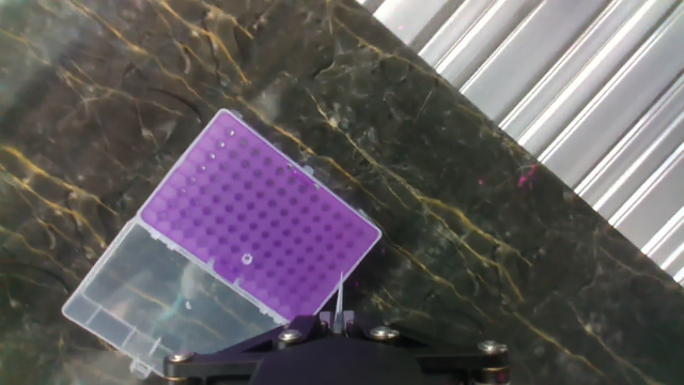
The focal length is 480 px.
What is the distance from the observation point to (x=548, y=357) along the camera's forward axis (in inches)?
15.05

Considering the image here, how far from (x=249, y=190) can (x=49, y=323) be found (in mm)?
176

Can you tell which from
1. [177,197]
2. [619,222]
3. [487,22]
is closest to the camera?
[177,197]

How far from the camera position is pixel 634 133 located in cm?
35.7

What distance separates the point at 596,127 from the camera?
35.2 centimetres

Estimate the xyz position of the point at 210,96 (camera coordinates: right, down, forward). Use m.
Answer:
(-0.088, -0.059, 0.315)

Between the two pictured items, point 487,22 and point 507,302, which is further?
point 507,302

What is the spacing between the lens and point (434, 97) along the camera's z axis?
0.333 m

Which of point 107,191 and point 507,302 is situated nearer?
point 107,191

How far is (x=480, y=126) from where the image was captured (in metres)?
0.340

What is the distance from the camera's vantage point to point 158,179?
321 millimetres

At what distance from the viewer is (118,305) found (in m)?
0.331

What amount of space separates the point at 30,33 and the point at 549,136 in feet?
1.144

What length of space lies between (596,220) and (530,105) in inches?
4.06

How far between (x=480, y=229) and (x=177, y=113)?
226 millimetres

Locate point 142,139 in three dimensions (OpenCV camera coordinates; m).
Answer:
(-0.132, -0.031, 0.315)

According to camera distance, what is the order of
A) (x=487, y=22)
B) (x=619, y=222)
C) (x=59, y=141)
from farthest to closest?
(x=619, y=222), (x=487, y=22), (x=59, y=141)

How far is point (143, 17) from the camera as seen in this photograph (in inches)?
11.90

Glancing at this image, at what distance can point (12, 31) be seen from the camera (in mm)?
294

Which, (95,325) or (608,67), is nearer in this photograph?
(95,325)

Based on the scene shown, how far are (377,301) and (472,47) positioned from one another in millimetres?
192

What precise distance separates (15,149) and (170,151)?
94 mm

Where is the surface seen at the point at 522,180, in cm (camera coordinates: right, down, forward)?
(12.8, -0.6, 35.1)
